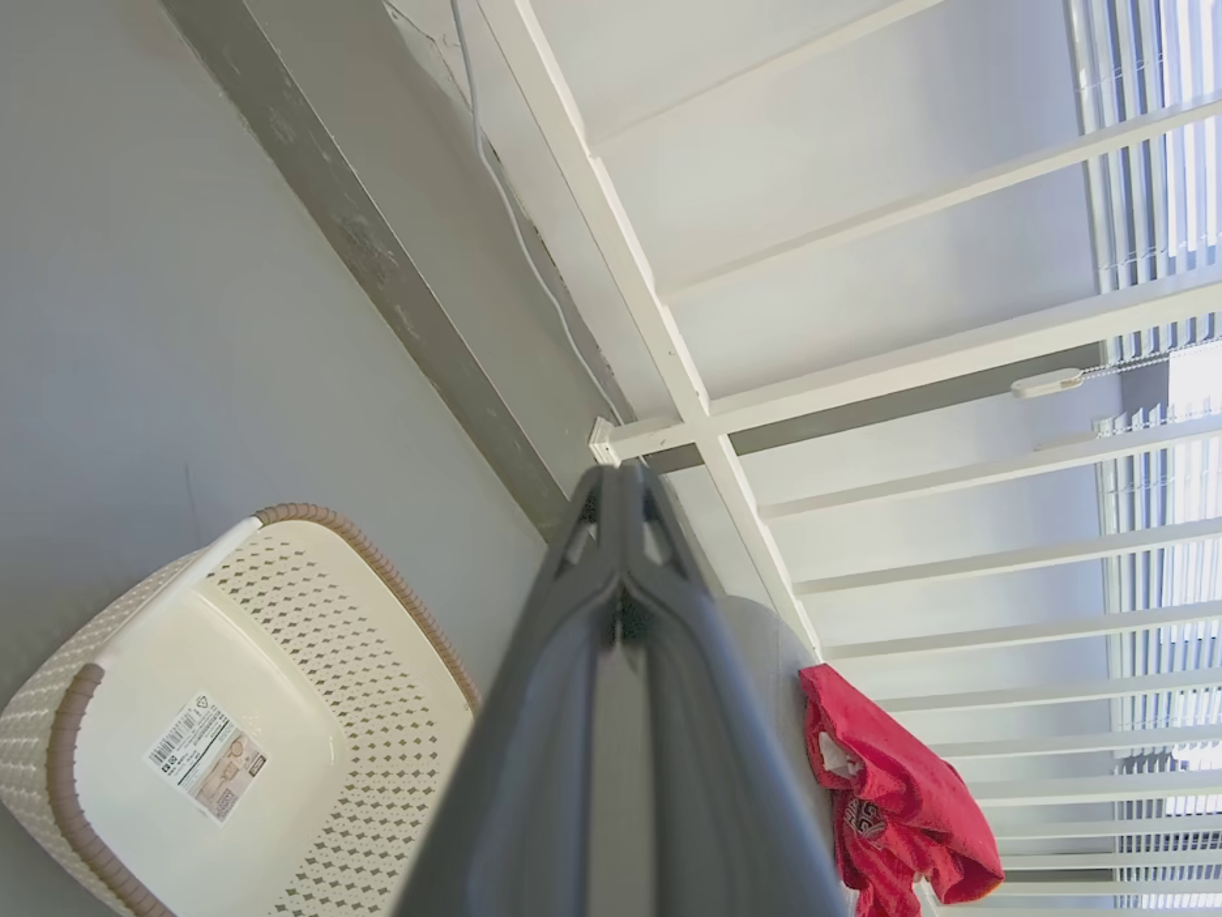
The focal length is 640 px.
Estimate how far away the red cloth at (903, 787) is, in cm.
60.5
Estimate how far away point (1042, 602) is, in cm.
110.6
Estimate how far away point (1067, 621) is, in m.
1.064
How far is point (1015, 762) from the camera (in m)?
1.368
